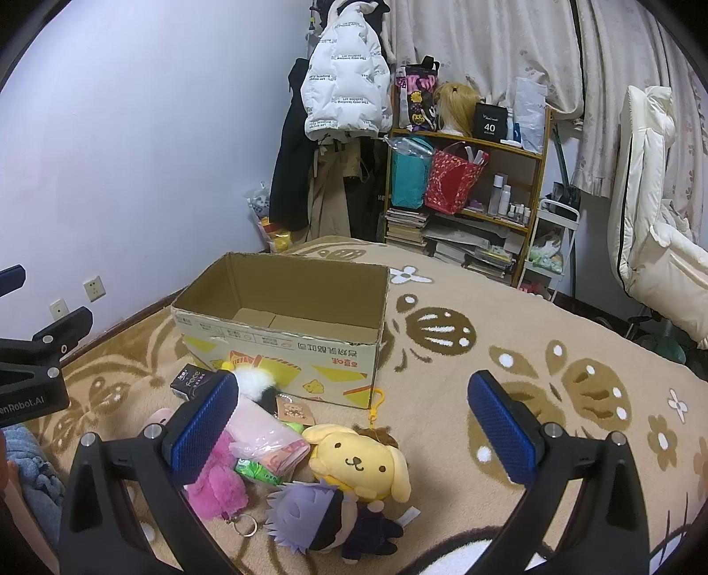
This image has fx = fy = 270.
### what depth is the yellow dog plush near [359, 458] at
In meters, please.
0.214 meters

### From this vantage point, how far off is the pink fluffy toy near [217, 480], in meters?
0.166 meters

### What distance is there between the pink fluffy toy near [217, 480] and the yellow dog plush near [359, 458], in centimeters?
12.7 centimeters

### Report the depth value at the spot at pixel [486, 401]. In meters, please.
0.086 meters

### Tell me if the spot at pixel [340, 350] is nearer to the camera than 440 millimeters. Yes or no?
yes

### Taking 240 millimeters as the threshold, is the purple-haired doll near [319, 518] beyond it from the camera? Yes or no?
no

